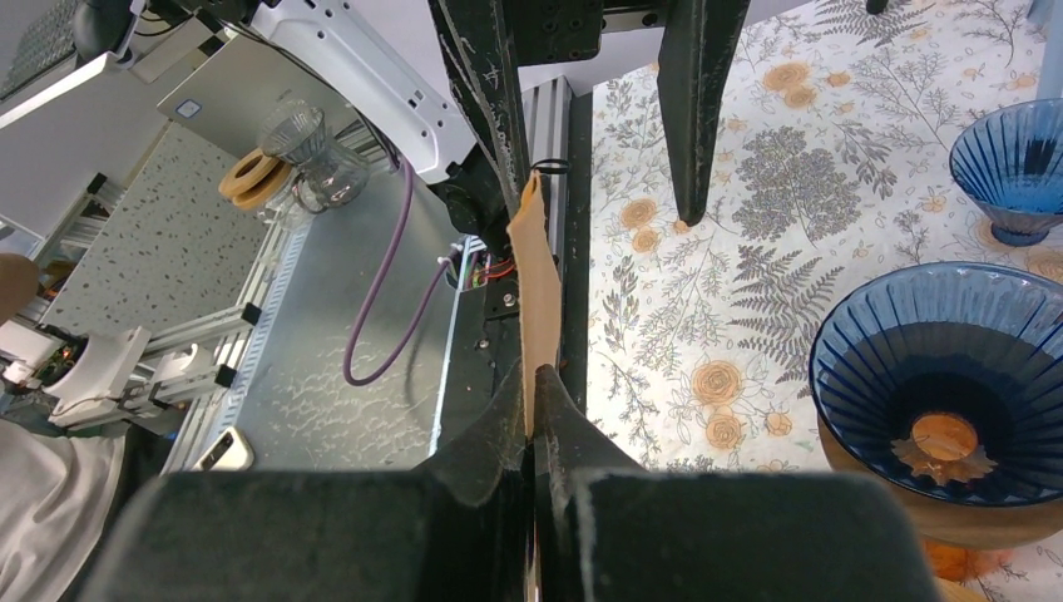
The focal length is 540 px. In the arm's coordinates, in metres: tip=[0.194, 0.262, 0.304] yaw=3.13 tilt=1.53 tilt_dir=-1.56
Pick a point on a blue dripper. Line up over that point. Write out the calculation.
Blue dripper: pixel (945, 403)
Going straight down, the gripper lands at: (740, 573)
Offset right in the image ≈ 0.126 m
Offset up in the image ≈ 0.039 m
Image right, in the arm's axes = (cos(yaw), sin(yaw)) = (cos(3.13), sin(3.13)) = (-1.000, 0.012)
Image up, in the arm's axes = (-sin(yaw), cos(yaw)) = (-0.012, -1.000)
Move = offset right · image right + offset up · image up = 0.126 · (-1.000, 0.012) + 0.039 · (-0.012, -1.000) = (-0.126, -0.037) m
New position = tip + move = (0.194, 0.262) + (-0.126, -0.037) = (0.068, 0.225) m
Length of the move = √((-0.126)² + (-0.037)²) = 0.131 m
Lined up to begin with (within 0.02 m)? 0.131 ≥ 0.02, so no
